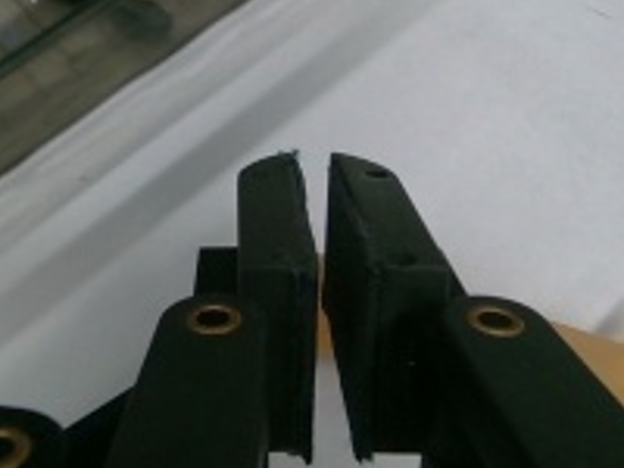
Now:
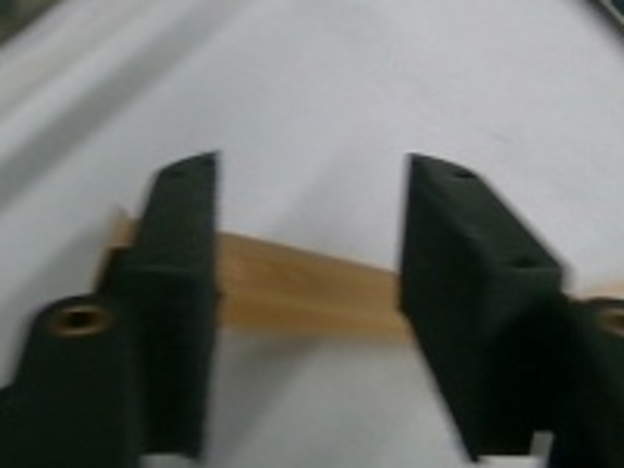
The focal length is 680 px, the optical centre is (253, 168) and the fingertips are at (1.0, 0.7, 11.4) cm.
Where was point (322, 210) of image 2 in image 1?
[470, 249]
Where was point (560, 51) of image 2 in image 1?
out of view
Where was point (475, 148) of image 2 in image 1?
out of view
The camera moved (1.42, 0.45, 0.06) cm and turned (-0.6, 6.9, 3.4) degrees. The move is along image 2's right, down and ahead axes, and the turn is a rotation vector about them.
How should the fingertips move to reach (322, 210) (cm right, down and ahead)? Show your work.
Same point in image 1: (470, 249)
Lens distortion: small
Corrected for the turn = (470, 249) rotated by (0.6, -6.9, -3.4) degrees = (387, 229)
Shift in x = 387 - 322 = 65 px
Pixels from centre = 387 - 253 = 134 px
Depth = (focal length · move right - pixels from centre · move ahead) / shift = (680 · 1.42 - 134 · 0.06) / 65 = (965.6 - 8.04) / 65 = 957.56 / 65 = 14.7 cm
Right of the camera = (x - centre x) · depth / focal length = (322 - 253) · 14.7 / 680 = 1.5 cm
Down from the camera = (y - centre y) · depth / focal length = (210 - 168) · 14.7 / 680 = 0.9 cm
Offset = (right, down, depth) - fingertips = (1.5, 0.9, 14.7) - (1.0, 0.7, 11.4) = (0.5, 0.2, 3.3) cm
Is that point where the fingertips would close? no
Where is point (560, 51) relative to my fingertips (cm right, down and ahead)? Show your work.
Same point in image 1: out of view, so can't triangulate
Depth ≈ 16.7 cm
Right of the camera = (x - centre x) · depth / focal length = (560 - 253) · 16.7 / 680 = 7.5 cm
Down from the camera = (y - centre y) · depth / focal length = (51 - 168) · 16.7 / 680 = -2.9 cm
Offset = (right, down, depth) - fingertips = (7.5, -2.9, 16.7) - (1.0, 0.7, 11.4) = (6.5, -3.6, 5.3) cm
Is that point where the fingertips would close? no
